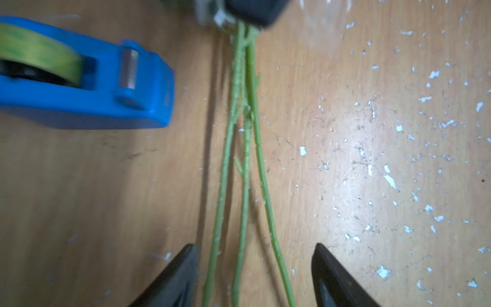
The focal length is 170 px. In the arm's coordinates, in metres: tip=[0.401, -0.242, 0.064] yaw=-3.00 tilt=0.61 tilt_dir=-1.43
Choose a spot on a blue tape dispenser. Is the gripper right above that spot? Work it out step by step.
Blue tape dispenser: at (75, 81)
Spot straight below the gripper: (251, 227)
Gap right in the image ≈ -0.118 m
Gap up in the image ≈ 0.100 m
Image right, in the arm's axes = (cos(yaw), sin(yaw)) = (cos(-3.00), sin(-3.00)) = (-0.990, -0.141)
Image up, in the arm's axes = (-sin(yaw), cos(yaw)) = (0.141, -0.990)
Move = gap right × image right + gap up × image up = -0.118 × (-0.990, -0.141) + 0.100 × (0.141, -0.990) = (0.131, -0.082) m
New position = tip + move = (0.401, -0.242) + (0.131, -0.082) = (0.532, -0.324) m
Length of the move = √(0.131² + (-0.082)²) = 0.155 m
Lined up (within 0.02 m)? 0.155 ≥ 0.02, so no
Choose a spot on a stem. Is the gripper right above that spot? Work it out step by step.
Stem: at (251, 79)
Spot straight below the gripper: (251, 227)
Gap right in the image ≈ 0.001 m
Gap up in the image ≈ 0.122 m
Image right, in the arm's axes = (cos(yaw), sin(yaw)) = (cos(-3.00), sin(-3.00)) = (-0.990, -0.141)
Image up, in the arm's axes = (-sin(yaw), cos(yaw)) = (0.141, -0.990)
Move = gap right × image right + gap up × image up = 0.001 × (-0.990, -0.141) + 0.122 × (0.141, -0.990) = (0.016, -0.121) m
New position = tip + move = (0.401, -0.242) + (0.016, -0.121) = (0.417, -0.363) m
Length of the move = √(0.016² + (-0.121)²) = 0.122 m
Lined up (within 0.02 m)? 0.122 ≥ 0.02, so no
